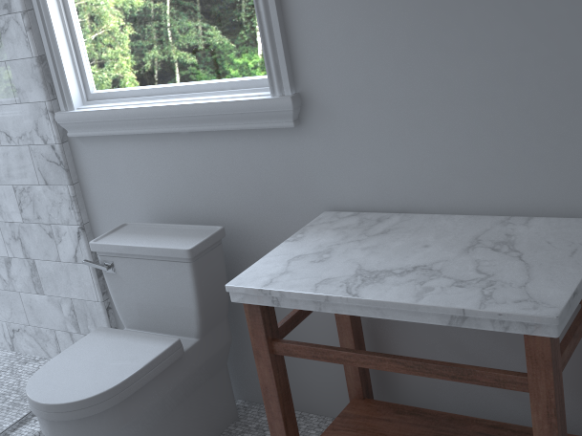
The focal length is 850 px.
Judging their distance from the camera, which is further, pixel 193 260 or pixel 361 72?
pixel 193 260

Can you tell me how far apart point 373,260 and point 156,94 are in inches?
42.5

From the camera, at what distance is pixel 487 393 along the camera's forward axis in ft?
8.38

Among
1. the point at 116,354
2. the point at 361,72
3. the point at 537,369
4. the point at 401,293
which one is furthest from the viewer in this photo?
the point at 116,354

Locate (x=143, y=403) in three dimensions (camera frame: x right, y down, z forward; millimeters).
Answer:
(-441, 558, 2510)

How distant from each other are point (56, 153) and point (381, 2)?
1.41m

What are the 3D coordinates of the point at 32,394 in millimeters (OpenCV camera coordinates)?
(-760, 519, 2432)

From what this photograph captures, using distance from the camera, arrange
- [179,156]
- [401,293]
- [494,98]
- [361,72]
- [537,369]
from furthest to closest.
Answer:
1. [179,156]
2. [361,72]
3. [494,98]
4. [401,293]
5. [537,369]

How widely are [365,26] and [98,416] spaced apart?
4.35 ft

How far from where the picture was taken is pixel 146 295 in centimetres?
278

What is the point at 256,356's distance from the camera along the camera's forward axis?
2245 millimetres

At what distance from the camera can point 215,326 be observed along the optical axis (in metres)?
2.80

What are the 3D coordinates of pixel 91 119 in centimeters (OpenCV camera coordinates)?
(-70, -34, 292)

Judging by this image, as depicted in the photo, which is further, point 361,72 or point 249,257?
point 249,257

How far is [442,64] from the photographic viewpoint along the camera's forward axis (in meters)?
2.25

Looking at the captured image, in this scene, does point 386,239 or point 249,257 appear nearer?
point 386,239

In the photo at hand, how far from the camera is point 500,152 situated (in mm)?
2260

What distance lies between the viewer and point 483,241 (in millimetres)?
2164

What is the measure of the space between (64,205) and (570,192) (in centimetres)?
404

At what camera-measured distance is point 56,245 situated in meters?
5.52

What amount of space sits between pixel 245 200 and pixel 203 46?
1205 cm

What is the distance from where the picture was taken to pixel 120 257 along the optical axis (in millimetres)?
2780

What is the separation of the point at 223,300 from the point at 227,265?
0.16m
